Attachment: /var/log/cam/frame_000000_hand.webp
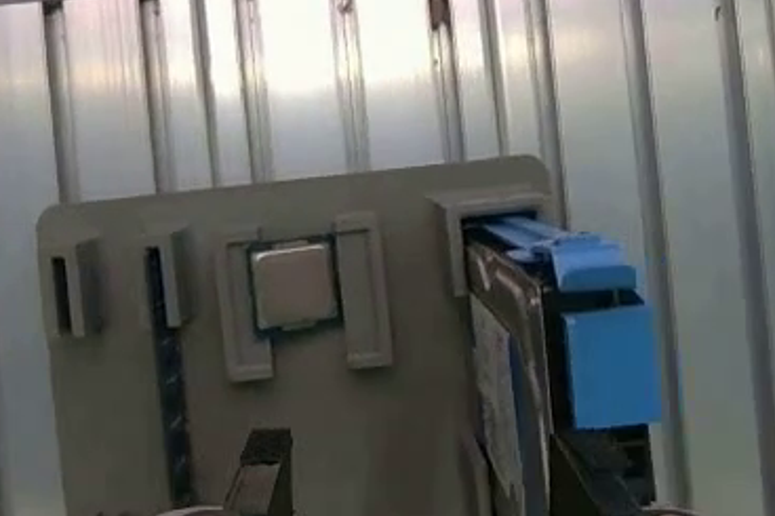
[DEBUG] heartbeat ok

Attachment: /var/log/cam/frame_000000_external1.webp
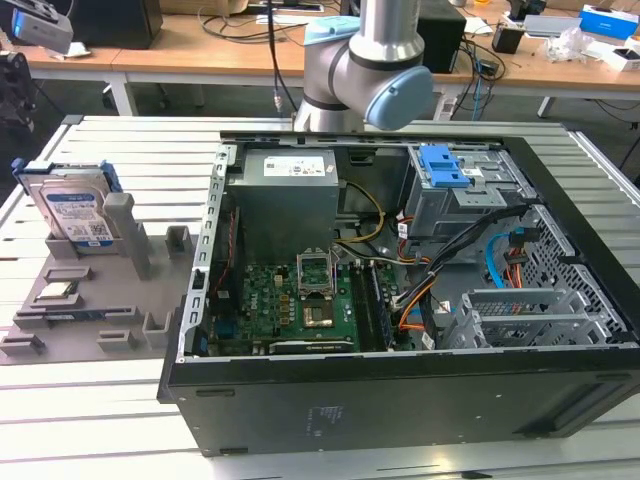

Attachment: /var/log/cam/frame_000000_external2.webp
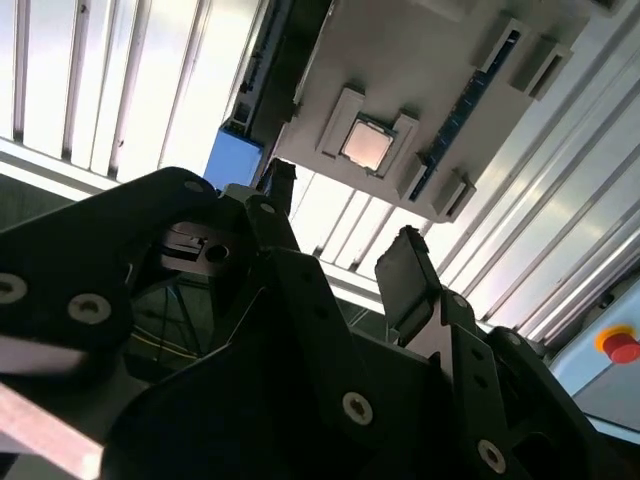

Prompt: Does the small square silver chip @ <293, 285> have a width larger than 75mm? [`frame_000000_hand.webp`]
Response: no

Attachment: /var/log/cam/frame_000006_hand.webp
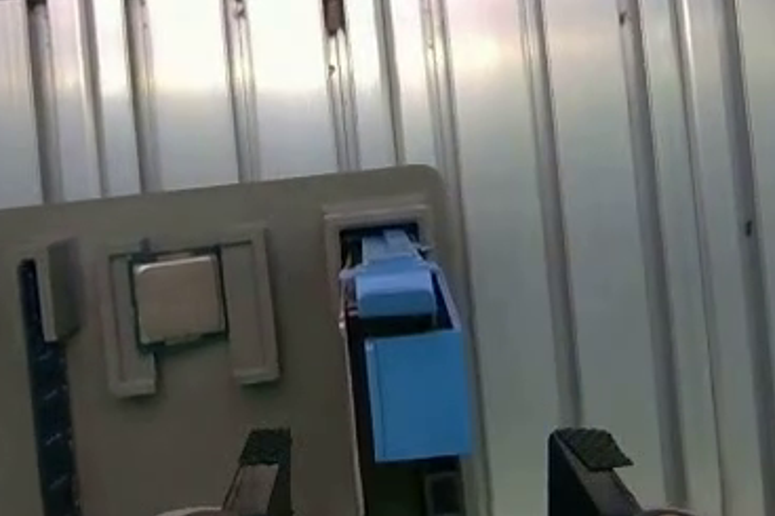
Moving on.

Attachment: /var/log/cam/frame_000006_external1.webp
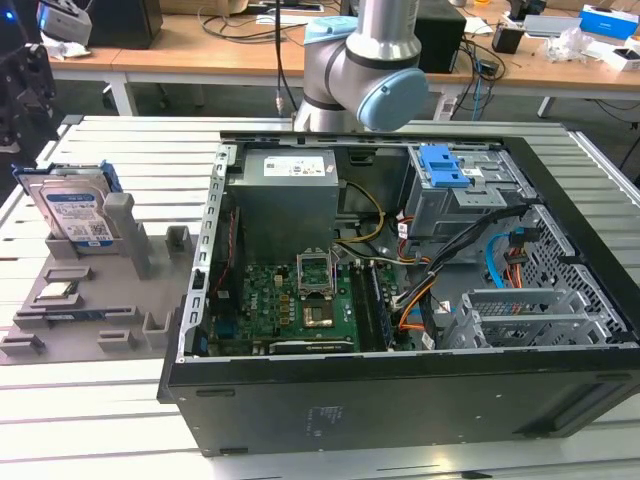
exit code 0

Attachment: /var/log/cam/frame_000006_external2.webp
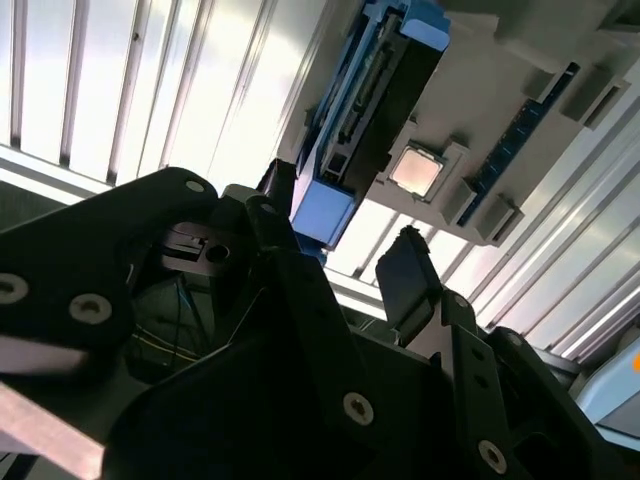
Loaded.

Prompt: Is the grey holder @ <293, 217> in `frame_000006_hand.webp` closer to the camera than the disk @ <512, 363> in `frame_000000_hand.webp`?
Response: no

